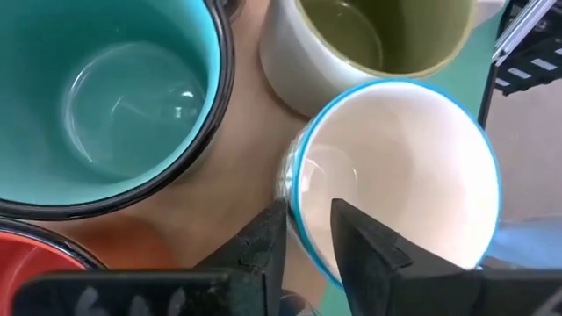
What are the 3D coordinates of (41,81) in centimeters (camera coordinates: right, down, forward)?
(-12.6, -4.1, 14.6)

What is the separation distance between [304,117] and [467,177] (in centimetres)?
11.3

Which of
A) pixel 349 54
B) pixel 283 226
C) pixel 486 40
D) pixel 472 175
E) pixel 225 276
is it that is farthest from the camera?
pixel 486 40

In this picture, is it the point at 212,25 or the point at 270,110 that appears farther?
the point at 270,110

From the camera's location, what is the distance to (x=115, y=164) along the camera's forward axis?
0.569ft

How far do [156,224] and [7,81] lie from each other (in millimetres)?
104

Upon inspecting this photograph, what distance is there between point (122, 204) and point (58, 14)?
0.10m

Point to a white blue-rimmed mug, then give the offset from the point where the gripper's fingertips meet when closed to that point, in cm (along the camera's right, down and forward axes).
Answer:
(399, 175), offset (5.4, -1.1, 4.6)

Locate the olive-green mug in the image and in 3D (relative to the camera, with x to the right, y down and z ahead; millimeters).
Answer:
(378, 44), at (77, -95, 232)

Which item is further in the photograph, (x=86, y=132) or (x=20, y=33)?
(x=86, y=132)

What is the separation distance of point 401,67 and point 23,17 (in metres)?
0.21

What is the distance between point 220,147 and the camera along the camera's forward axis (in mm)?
195

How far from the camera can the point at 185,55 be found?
170 mm

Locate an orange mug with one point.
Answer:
(25, 254)

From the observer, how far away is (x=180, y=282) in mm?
35

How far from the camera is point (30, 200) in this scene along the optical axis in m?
0.09

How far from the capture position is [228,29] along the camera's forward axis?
10.8cm

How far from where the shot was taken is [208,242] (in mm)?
189

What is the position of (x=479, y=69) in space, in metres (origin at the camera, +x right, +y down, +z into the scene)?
(0.288, -0.134, 0.413)

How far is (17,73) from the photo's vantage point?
5.14 inches
